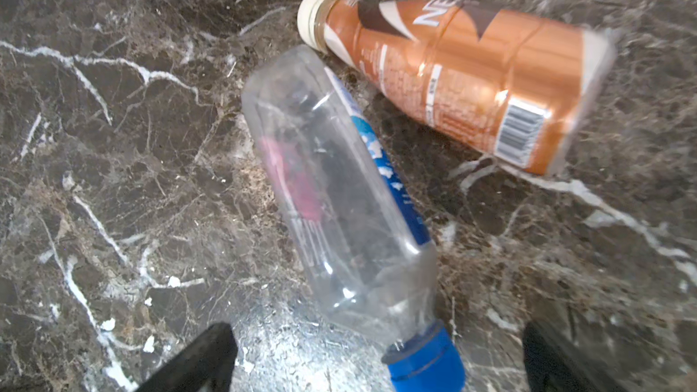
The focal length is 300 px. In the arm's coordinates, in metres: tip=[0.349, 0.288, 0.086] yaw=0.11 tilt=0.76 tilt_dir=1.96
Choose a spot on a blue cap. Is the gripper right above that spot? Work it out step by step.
Blue cap: pixel (424, 374)
Spot straight below the gripper: (392, 318)
Gap right in the picture ≈ 0.011 m
Gap up in the picture ≈ -0.020 m
Picture right, in the arm's axes = (cos(yaw), sin(yaw)) = (cos(0.11), sin(0.11)) = (0.994, 0.110)
Picture up, in the arm's axes = (-sin(yaw), cos(yaw)) = (-0.110, 0.994)
Move = gap right × picture right + gap up × picture up = 0.011 × (0.994, 0.110) + (-0.020) × (-0.110, 0.994) = (0.013, -0.019) m
New position = tip + move = (0.349, 0.288) + (0.013, -0.019) = (0.362, 0.269) m
Length of the move = √(0.013² + (-0.019)²) = 0.023 m
Lined up (within 0.02 m)? 0.023 ≥ 0.02, so no
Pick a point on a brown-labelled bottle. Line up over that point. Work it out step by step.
Brown-labelled bottle: pixel (460, 78)
Spot straight below the gripper: (392, 318)
Gap right in the picture ≈ 0.033 m
Gap up in the picture ≈ 0.087 m
Picture right, in the arm's axes = (cos(yaw), sin(yaw)) = (cos(0.11), sin(0.11)) = (0.994, 0.110)
Picture up, in the arm's axes = (-sin(yaw), cos(yaw)) = (-0.110, 0.994)
Move = gap right × picture right + gap up × picture up = 0.033 × (0.994, 0.110) + 0.087 × (-0.110, 0.994) = (0.023, 0.090) m
New position = tip + move = (0.349, 0.288) + (0.023, 0.090) = (0.372, 0.378) m
Length of the move = √(0.023² + 0.090²) = 0.093 m
Lined up before moving (within 0.02 m)? 0.093 ≥ 0.02, so no
